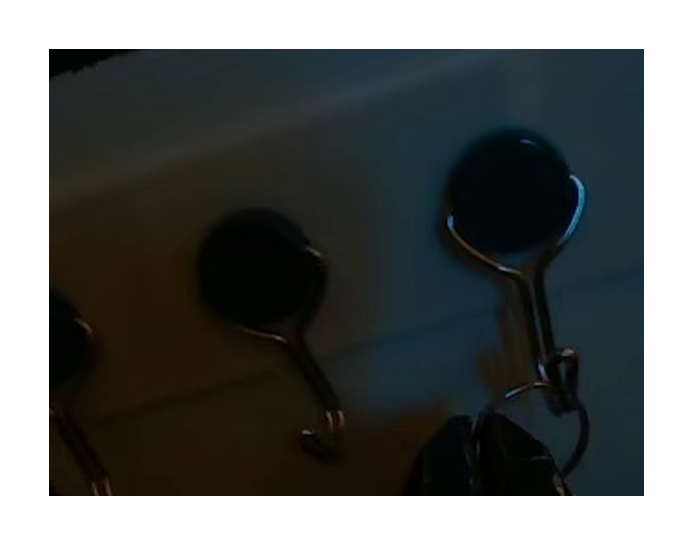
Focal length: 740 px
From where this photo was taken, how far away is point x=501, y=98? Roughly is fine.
Approx. 106 millimetres.
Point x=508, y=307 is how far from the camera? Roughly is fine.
Approx. 115 millimetres.
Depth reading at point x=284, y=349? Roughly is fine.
Approx. 119 millimetres.
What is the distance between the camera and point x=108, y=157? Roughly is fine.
Approx. 114 millimetres.
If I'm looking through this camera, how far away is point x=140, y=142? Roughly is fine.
Approx. 113 millimetres.
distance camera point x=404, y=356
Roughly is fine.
Approx. 120 millimetres.
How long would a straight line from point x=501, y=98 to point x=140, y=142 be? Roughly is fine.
Approx. 52 millimetres.
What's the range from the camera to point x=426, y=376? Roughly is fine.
Approx. 121 millimetres.
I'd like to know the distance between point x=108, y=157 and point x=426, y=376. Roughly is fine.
Approx. 59 millimetres.
